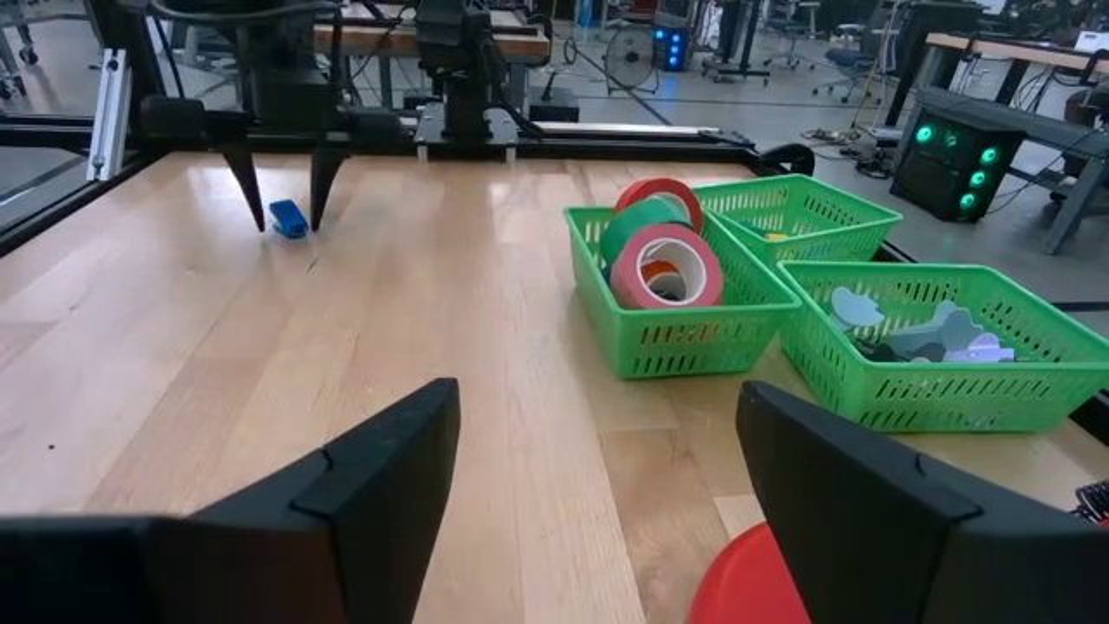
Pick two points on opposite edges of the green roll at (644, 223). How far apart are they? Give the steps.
Physical size ≈ 5.8 cm
Endpoints: (600, 244), (680, 208)
Size in the image = sqrt((680 - 600)^2 + (244 - 208)^2) = 88 px
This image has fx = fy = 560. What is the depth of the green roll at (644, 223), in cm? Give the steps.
Depth = focal length * physical size / size in the image = 560 * 5.8 / 88 = 36.9 cm
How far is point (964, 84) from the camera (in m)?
2.91
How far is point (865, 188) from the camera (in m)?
2.84
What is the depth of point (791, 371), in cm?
36.2
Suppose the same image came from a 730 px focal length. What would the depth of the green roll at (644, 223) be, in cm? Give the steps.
Depth = focal length * physical size / size in the image = 730 * 5.8 / 88 = 48.1 cm
